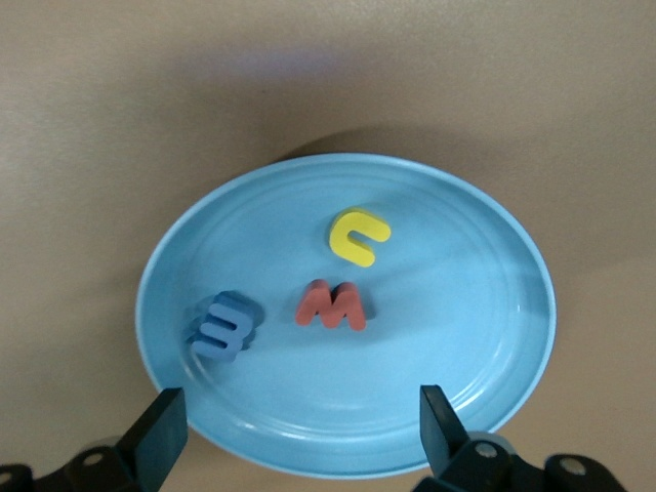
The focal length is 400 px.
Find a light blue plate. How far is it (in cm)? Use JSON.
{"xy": [318, 400], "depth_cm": 23.5}
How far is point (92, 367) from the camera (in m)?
0.23
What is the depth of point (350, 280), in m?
0.20
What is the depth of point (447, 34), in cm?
14.9
